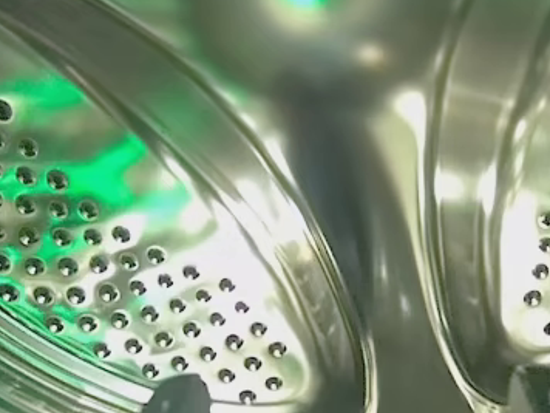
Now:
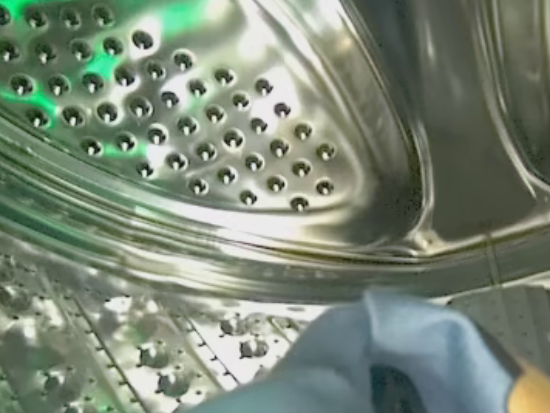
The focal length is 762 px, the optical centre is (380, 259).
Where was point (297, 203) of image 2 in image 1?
[245, 396]
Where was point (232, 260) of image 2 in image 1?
out of view
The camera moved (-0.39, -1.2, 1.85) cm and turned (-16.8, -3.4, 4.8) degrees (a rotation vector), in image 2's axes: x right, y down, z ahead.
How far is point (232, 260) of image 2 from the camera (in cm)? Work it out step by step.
Match in image 1: out of view, so can't triangulate
Estimated depth ~ 36.3 cm
